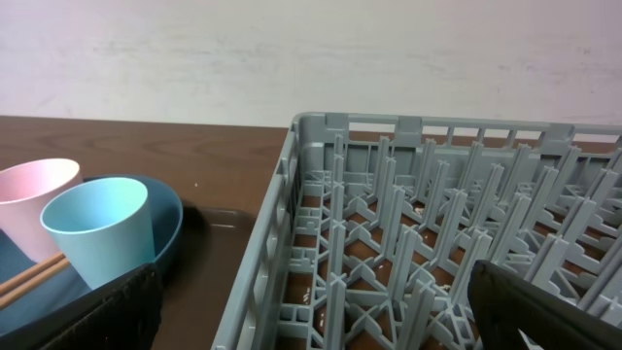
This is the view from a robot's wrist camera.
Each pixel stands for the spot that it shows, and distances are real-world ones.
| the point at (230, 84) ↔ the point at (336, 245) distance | 43.8 centimetres |
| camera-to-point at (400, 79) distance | 54.9 centimetres |
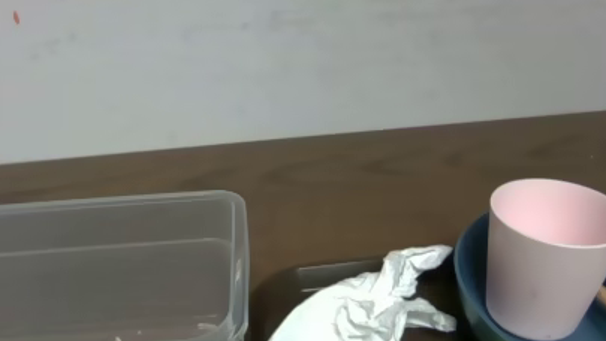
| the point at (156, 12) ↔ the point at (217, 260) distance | 34.6 centimetres |
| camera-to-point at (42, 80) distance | 55.4 centimetres |
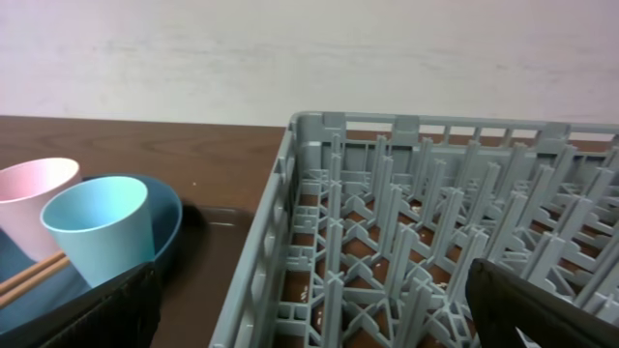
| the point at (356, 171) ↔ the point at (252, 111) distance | 27.1 centimetres |
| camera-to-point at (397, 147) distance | 42.5 centimetres |
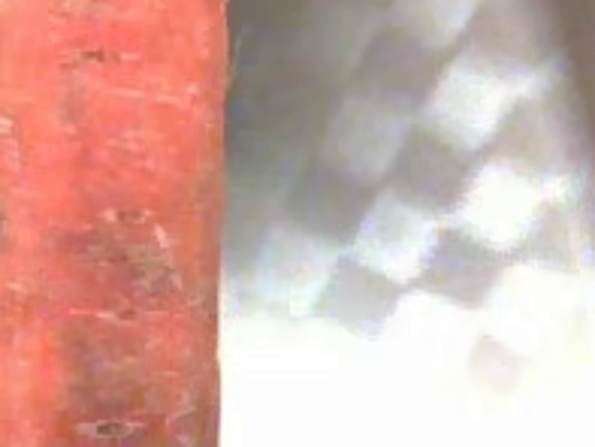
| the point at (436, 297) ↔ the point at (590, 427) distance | 3.4 centimetres |
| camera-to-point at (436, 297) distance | 17.4 centimetres |
